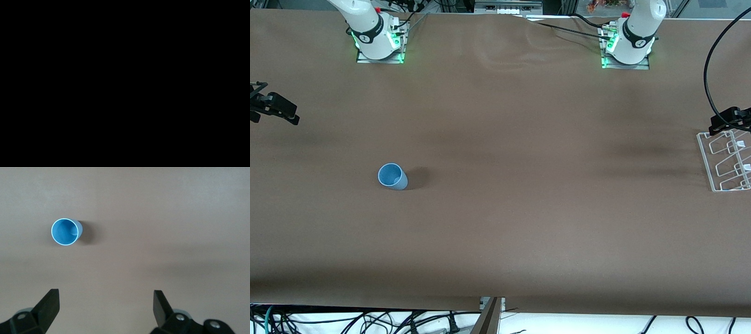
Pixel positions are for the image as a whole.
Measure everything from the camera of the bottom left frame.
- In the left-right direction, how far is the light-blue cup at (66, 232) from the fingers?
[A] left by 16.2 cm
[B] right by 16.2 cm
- [A]
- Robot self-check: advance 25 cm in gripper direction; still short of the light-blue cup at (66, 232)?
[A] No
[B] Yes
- [B]
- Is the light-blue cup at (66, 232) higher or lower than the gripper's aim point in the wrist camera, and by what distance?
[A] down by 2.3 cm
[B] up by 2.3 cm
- [B]
